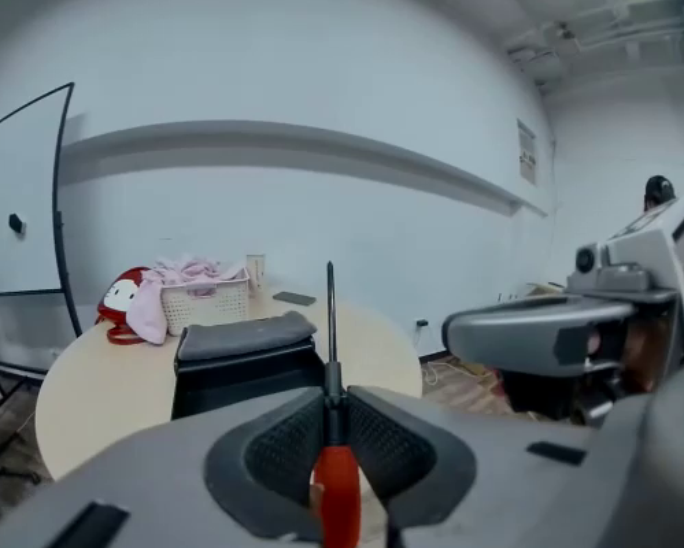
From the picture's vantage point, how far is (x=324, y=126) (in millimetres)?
781

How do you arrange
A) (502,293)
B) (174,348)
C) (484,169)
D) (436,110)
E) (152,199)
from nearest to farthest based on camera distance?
(174,348), (152,199), (436,110), (484,169), (502,293)

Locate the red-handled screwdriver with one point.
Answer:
(333, 459)

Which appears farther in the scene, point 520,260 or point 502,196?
point 520,260

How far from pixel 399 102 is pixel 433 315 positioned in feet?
4.22

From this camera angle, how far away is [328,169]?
3.053 feet

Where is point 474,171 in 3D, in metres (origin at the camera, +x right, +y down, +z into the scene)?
(0.837, -0.645, 1.113)

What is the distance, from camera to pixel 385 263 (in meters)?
1.13

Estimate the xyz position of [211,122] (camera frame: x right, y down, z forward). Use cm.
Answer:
(-51.5, -61.9, 63.9)

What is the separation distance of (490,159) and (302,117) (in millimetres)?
1240

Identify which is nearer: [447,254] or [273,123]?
[273,123]

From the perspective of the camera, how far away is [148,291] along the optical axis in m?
0.38

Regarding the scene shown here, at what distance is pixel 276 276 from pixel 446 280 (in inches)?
41.89

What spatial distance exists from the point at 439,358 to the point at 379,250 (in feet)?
3.40

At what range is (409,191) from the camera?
3.553 feet

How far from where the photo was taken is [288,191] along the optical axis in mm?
900

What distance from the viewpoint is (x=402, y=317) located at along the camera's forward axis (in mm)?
1243

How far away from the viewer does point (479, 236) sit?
133.0cm
